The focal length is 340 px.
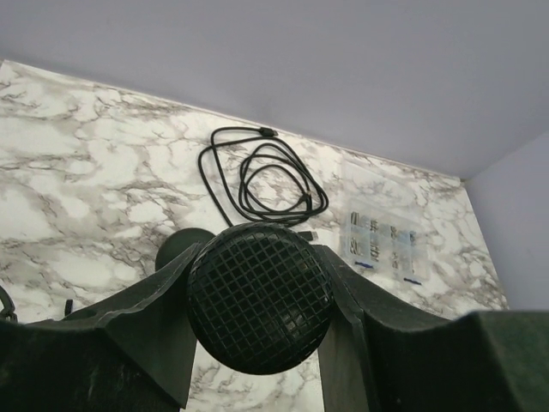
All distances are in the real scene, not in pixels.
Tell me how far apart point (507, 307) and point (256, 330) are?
920mm

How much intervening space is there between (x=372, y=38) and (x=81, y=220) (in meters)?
0.56

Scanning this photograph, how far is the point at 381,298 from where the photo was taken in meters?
0.09

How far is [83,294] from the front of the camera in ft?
1.49

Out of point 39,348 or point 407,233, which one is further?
point 407,233

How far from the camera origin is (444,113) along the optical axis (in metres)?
0.75

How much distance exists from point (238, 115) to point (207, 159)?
147 mm

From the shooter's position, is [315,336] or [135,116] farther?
[135,116]

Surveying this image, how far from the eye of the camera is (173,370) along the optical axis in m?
0.09

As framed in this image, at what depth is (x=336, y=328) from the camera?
87 mm

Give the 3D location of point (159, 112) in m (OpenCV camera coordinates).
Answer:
(-0.226, -0.188, 0.647)

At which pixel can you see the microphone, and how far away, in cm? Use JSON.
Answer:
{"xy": [257, 300], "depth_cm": 10.1}

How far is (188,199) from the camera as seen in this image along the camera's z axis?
585 millimetres

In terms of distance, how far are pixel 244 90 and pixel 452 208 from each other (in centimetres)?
62.4

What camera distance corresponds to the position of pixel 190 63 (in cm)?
60.8

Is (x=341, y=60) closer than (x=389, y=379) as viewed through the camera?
No

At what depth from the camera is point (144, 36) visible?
1.829 feet

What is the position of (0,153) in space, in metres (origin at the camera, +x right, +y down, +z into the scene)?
(-0.410, -0.084, 0.493)
